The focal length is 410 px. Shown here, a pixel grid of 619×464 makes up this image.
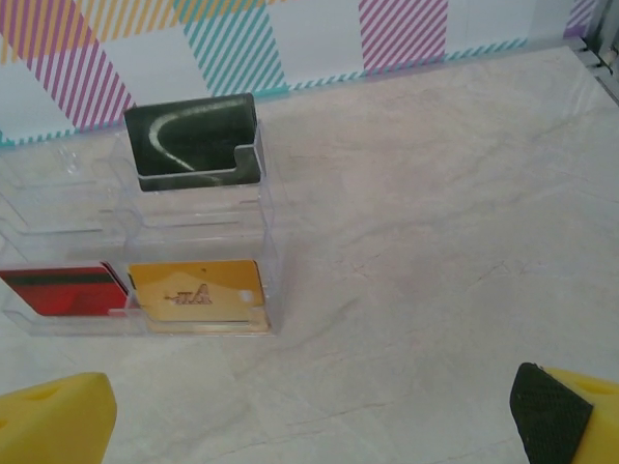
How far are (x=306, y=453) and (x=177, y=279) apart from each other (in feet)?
0.418

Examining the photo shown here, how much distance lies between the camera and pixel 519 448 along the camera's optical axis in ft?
0.677

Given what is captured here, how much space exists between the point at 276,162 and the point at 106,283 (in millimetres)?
177

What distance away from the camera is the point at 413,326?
256 mm

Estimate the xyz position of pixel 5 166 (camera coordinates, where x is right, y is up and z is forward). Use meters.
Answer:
(-0.338, 0.073, 0.450)

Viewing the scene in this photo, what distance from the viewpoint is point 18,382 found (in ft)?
0.928

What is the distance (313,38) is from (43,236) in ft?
1.060

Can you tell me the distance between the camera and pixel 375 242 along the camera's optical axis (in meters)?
0.300

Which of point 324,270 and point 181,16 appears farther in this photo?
point 181,16

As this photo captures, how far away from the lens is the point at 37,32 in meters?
0.397

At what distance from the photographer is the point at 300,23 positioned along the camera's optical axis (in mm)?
404

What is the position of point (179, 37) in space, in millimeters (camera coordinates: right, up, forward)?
(-130, 195, 409)

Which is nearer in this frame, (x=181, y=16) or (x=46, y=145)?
(x=181, y=16)

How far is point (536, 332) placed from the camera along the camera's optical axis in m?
0.240

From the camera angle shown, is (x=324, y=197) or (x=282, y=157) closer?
(x=324, y=197)

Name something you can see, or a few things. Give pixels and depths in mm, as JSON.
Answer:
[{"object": "boxed cards", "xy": [198, 291], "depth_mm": 258}, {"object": "box", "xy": [138, 248], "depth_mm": 339}]

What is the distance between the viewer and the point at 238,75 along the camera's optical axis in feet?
1.454

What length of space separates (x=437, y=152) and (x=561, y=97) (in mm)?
125
